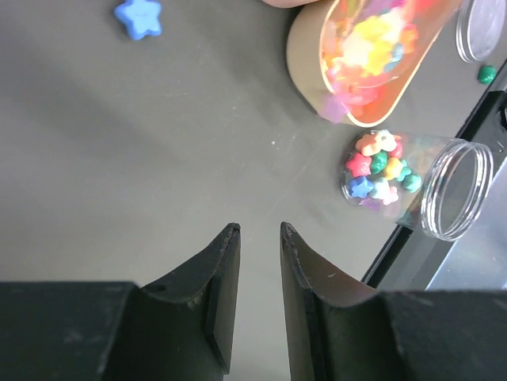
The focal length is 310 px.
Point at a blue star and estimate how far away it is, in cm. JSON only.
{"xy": [138, 15], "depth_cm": 16.3}
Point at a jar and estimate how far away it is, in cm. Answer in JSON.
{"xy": [428, 182], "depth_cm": 23.8}
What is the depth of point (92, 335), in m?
0.031
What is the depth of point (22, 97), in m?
0.156
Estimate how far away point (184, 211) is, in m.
0.223
